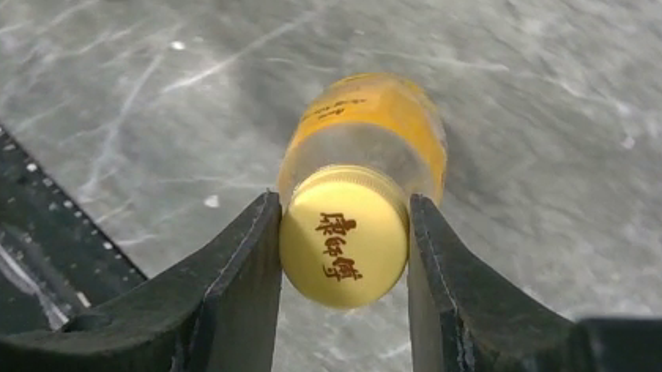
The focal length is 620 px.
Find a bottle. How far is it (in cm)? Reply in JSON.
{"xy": [366, 150], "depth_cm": 16.8}
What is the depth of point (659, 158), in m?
0.359
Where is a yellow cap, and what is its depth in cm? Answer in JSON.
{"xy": [345, 215], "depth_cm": 13.8}
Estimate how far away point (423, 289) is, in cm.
10.3
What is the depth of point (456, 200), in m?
0.382
